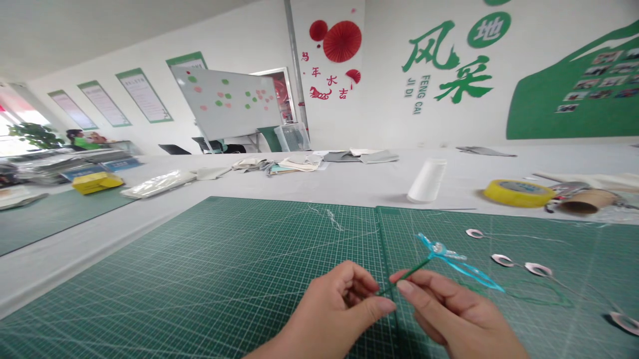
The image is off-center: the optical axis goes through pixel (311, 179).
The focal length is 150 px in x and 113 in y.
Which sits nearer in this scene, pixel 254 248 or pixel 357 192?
pixel 254 248

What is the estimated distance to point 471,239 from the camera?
32.3 centimetres

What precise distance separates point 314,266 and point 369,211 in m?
0.23

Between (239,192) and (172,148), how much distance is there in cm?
240.7

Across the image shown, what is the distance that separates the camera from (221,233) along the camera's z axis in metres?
0.41

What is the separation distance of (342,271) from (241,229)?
326 mm

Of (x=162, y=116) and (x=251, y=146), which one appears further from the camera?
(x=162, y=116)

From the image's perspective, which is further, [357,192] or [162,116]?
[162,116]

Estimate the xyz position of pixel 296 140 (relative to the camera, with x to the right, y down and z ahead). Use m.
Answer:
(-0.269, -0.915, 2.766)

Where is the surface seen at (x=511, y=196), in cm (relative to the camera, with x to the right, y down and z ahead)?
(54.3, 6.3, 41.7)

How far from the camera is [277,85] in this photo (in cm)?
276.0

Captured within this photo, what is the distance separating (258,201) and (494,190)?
741mm

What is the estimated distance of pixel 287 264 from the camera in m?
0.30

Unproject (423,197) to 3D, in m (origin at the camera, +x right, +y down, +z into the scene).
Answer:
(0.328, 0.072, 0.449)

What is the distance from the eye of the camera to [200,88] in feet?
5.83

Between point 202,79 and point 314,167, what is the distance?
2.07m

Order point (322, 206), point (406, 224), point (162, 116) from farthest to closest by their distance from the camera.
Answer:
1. point (162, 116)
2. point (322, 206)
3. point (406, 224)

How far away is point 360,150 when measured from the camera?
929 mm

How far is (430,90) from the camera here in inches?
89.96

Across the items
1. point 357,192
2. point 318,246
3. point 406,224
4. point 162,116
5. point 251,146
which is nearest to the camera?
point 318,246

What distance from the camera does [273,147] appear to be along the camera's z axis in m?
2.47

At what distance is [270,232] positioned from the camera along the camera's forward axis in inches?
15.43

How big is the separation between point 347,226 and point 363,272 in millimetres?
200
